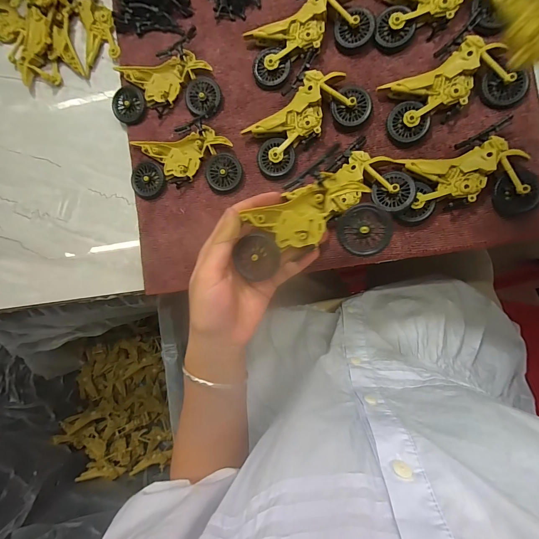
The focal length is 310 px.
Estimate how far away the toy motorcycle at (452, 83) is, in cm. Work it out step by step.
Edges: (386, 122), (522, 72)
Real size ≈ 12.8 cm
Size in pixels = √((522 - 386)² + (122 - 72)²) = 145 px
Distance = focal length × real size / size in pixels = 310 × 12.8 / 145 = 27.4 cm
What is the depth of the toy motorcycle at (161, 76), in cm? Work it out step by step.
Edges: (112, 108), (212, 67)
Real size ≈ 11.1 cm
Size in pixels = √((212 - 112)² + (108 - 67)²) = 108 px
Distance = focal length × real size / size in pixels = 310 × 11.1 / 108 = 31.9 cm
